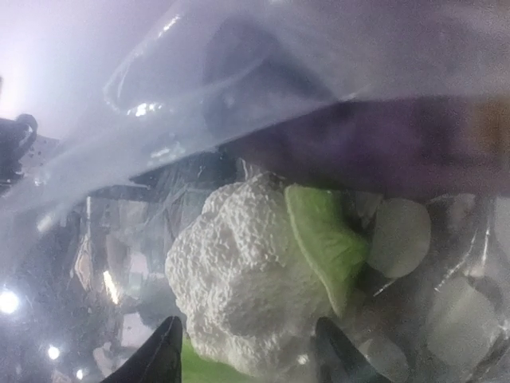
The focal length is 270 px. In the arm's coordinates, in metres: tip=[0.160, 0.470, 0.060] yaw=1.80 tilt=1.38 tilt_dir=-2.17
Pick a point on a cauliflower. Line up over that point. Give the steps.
Cauliflower: at (248, 288)
Going straight down, the gripper lands at: (248, 330)
Offset right in the picture ~ 0.012 m
Offset up in the picture ~ 0.017 m
Picture right, in the arm's axes = (cos(yaw), sin(yaw)) = (cos(1.80), sin(1.80)) = (-0.227, 0.974)
Picture up, in the arm's axes = (-sin(yaw), cos(yaw)) = (-0.974, -0.227)
Move = offset right * picture right + offset up * picture up = 0.012 * (-0.227, 0.974) + 0.017 * (-0.974, -0.227) = (-0.019, 0.008) m
Goal = tip + move = (0.160, 0.470) + (-0.019, 0.008) = (0.141, 0.478) m
Length of the move = sqrt((-0.019)**2 + 0.008**2) = 0.021 m
Lined up to begin with (within 0.02 m)? 0.021 >= 0.02, so no
